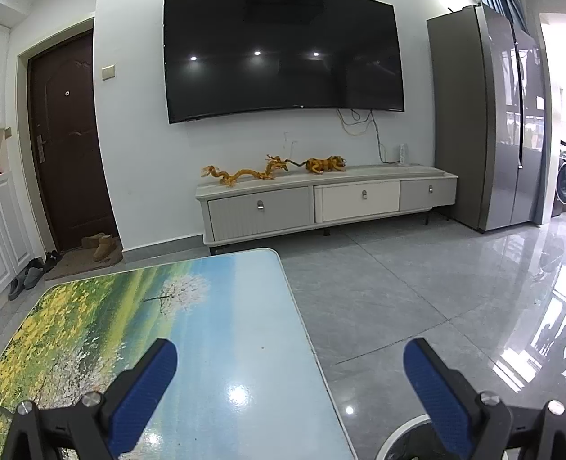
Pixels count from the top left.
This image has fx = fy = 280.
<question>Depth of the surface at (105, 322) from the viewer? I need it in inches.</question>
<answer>It's 14.7 inches away.</answer>
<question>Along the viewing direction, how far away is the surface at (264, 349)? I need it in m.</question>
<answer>Roughly 0.312 meters.</answer>
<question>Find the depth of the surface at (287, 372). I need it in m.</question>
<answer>Roughly 0.275 meters.</answer>
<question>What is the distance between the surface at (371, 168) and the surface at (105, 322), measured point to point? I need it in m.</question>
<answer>I'd say 1.732 meters.</answer>
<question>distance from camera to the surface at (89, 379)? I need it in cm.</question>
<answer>Estimated at 25.8 centimeters.</answer>
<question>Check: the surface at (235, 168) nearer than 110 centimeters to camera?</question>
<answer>no</answer>
